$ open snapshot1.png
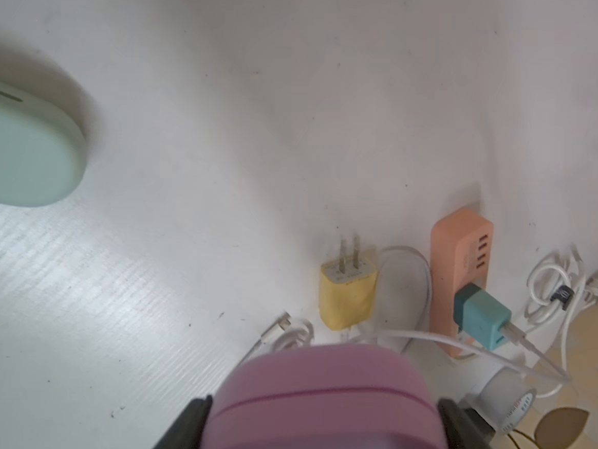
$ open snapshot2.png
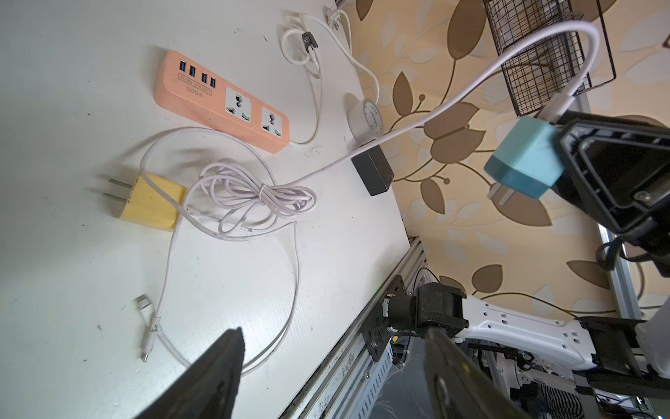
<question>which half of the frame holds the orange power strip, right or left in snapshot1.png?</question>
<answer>right</answer>
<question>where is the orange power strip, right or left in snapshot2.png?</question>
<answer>left</answer>
